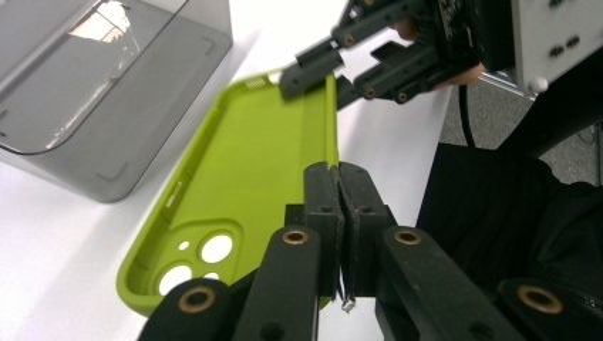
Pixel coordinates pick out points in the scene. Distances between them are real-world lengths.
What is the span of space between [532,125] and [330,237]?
502 millimetres

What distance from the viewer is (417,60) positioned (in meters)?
0.184

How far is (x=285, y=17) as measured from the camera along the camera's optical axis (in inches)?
14.80

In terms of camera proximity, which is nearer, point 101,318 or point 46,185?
point 101,318

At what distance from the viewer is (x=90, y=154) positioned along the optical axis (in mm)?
203

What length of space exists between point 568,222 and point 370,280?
37.1 cm

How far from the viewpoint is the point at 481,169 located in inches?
15.49

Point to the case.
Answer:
(249,176)

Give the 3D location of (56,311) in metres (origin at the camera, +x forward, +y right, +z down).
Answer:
(0.229, -0.184, 0.106)

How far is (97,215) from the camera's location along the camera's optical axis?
0.854 feet

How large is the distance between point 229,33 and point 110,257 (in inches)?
9.77

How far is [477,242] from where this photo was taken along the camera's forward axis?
1.159 feet

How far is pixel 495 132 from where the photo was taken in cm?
101.3

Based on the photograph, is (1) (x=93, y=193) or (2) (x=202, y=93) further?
(2) (x=202, y=93)

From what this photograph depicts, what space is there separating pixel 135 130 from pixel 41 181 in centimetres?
10.8

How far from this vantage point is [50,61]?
314 mm

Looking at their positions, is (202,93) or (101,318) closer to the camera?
(101,318)

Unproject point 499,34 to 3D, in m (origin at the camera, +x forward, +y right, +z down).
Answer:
(0.151, 0.098, -0.067)
